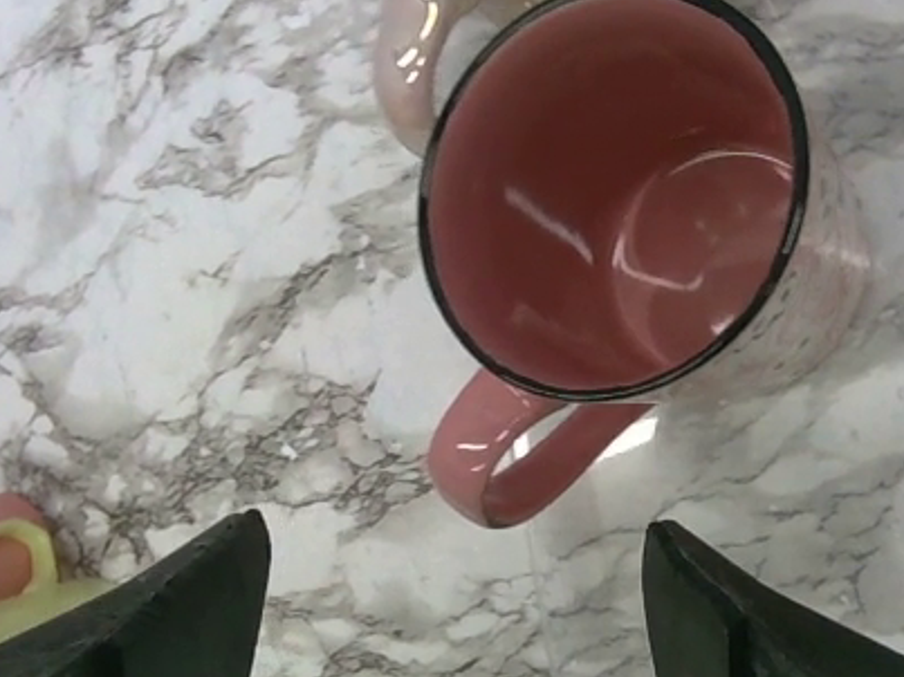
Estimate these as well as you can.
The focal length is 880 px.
If you tore the picture into two strips with a vertical tear separating the mug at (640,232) from the handle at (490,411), which strip would the handle be on, the right or left strip?

Left.

If a box is put right beside the handle on its left-hand side in the picture, is it horizontally closer to the mug than the handle is?

No.

With y growing downward, would a filter keeping objects whose y is greater than the y of the mug keep the handle?

Yes.

